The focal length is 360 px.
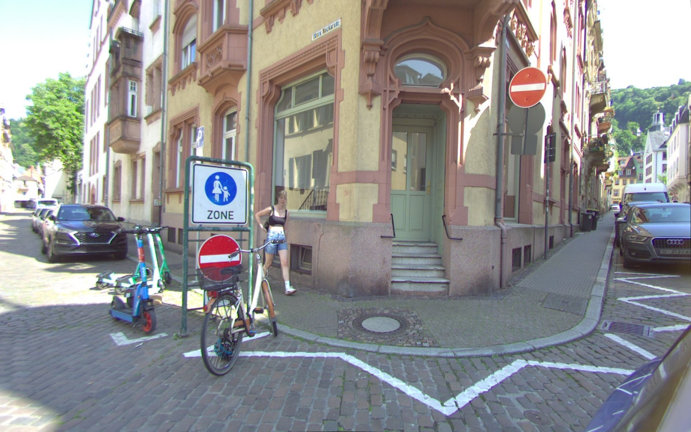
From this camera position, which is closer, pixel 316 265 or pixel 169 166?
pixel 316 265

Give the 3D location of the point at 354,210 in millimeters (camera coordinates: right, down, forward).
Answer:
(228, -21, 5912)

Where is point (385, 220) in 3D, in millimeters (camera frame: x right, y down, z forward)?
(732, 133, 5914)

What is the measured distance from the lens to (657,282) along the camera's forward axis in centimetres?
697

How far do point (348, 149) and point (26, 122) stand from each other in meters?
52.8

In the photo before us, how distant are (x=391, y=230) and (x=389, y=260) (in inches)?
18.6

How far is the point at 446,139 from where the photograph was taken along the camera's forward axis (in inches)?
250

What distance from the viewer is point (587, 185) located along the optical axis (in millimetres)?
22076

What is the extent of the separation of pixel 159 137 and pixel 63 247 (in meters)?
5.61

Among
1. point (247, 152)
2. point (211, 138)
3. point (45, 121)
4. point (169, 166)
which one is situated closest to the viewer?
point (247, 152)

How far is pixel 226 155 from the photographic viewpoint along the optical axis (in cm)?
1018

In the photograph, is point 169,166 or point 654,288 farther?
point 169,166

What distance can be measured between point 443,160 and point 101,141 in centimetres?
2434

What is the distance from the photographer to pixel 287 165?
8.78 m

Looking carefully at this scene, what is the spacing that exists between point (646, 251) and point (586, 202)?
50.6 ft

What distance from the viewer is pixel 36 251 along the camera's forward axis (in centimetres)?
1259

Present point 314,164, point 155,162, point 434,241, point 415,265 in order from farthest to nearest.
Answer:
point 155,162
point 314,164
point 434,241
point 415,265

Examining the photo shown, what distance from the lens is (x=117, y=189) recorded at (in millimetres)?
20203

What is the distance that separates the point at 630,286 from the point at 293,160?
7520 millimetres

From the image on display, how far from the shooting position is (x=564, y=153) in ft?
43.2

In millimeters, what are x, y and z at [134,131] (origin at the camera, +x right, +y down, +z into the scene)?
(-9076, -3383, 15740)

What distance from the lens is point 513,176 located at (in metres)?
9.31

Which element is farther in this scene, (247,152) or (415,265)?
(247,152)
